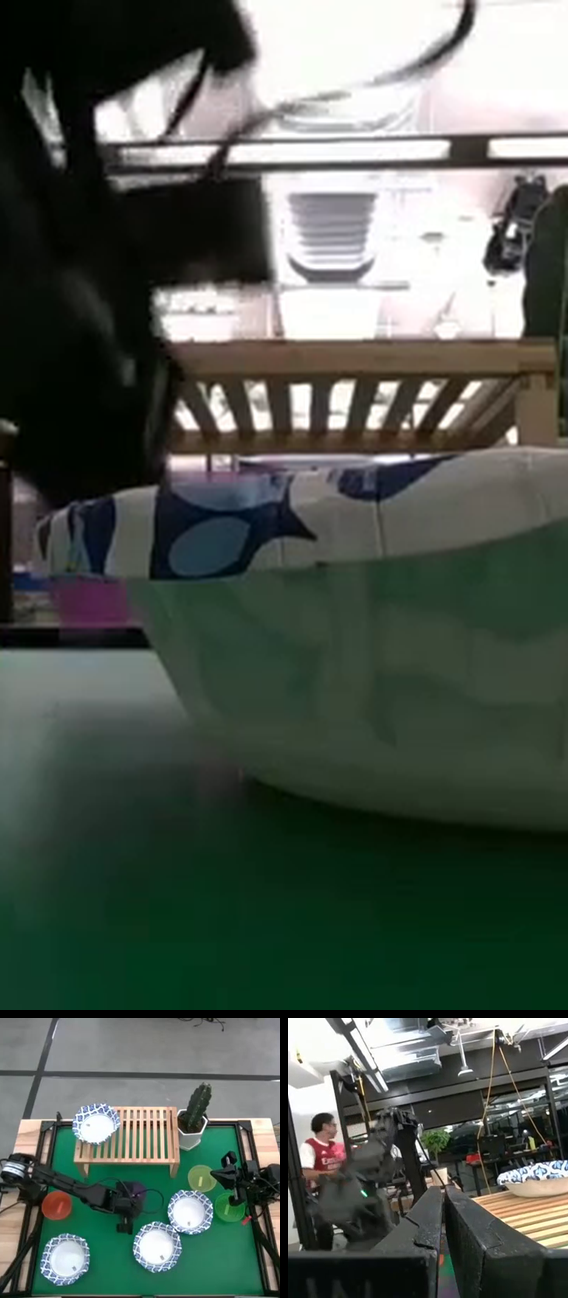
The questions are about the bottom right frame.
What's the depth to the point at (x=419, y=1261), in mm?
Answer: 35 mm, roughly.
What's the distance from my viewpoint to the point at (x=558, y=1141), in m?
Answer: 4.878 m.
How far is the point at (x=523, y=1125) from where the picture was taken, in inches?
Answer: 191.5 in, roughly.
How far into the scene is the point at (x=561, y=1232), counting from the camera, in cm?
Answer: I'd say 30.6 cm.
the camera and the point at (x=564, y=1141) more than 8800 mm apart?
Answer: No
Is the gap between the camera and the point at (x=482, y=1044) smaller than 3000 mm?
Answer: No
